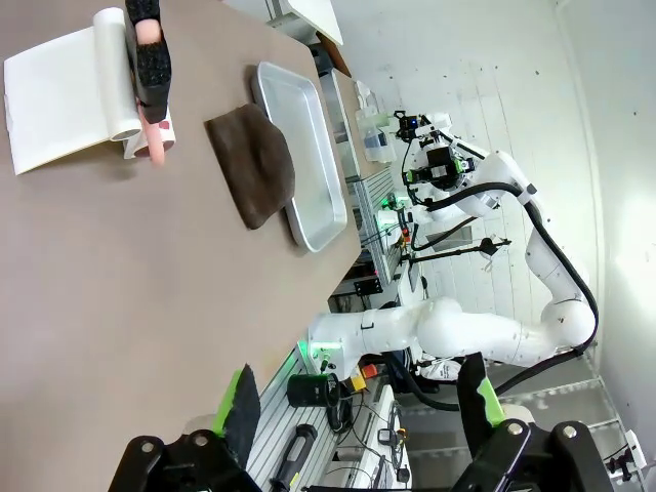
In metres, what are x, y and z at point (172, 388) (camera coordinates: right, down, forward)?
(-0.157, 0.139, 0.338)

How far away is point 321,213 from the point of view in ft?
2.603

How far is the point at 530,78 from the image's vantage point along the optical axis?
2.861 meters

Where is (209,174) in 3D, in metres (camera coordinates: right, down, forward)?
(-0.152, -0.098, 0.455)

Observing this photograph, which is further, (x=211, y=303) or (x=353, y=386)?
(x=353, y=386)

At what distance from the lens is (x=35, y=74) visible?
0.202 m

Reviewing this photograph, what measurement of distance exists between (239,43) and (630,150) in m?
2.982

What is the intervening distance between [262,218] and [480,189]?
1.692 ft

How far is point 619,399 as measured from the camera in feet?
8.285

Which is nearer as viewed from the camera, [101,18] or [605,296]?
[101,18]

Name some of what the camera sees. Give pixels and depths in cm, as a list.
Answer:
- table (114,267): 29.9 cm
- cloth (254,165): 52.9 cm

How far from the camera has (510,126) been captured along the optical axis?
307.2cm

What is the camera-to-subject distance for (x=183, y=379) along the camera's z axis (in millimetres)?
356

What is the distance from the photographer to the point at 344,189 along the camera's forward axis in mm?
991

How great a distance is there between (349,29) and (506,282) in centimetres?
298.8

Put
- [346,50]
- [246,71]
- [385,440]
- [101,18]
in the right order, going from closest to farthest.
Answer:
[101,18] < [246,71] < [385,440] < [346,50]

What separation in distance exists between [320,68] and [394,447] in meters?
3.116

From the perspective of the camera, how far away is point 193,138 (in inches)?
17.03
